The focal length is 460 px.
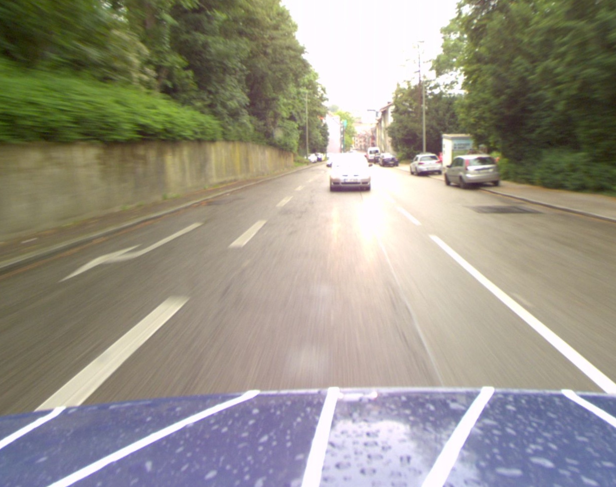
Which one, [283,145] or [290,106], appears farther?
[290,106]

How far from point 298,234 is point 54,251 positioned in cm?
446

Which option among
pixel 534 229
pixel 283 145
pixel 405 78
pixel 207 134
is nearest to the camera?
pixel 534 229

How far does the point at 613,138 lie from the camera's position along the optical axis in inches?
495

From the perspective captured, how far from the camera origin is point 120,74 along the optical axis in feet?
47.8

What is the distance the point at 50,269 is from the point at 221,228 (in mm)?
3833

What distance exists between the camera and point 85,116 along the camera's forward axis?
10.8m

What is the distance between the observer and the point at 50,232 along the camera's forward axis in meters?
10.2

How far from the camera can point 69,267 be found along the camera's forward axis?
25.8 ft

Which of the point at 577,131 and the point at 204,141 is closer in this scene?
the point at 577,131

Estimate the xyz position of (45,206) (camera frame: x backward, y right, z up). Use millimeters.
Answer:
(-9969, -5485, 841)

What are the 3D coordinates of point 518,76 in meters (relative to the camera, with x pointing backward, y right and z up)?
(-16.73, 8.35, 6.53)

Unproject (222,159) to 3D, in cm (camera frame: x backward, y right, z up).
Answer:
(-2325, -432, 436)

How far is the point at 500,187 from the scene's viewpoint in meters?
18.9

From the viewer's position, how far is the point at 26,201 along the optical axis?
370 inches

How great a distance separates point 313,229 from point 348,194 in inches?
294

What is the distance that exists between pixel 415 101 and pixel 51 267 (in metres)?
61.6

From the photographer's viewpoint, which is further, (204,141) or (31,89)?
(204,141)

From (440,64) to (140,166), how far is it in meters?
48.7

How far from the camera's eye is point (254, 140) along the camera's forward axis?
31249mm

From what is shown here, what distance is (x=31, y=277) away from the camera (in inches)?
289

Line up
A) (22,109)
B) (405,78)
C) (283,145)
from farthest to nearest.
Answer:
1. (405,78)
2. (283,145)
3. (22,109)

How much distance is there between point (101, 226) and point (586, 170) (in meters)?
14.7
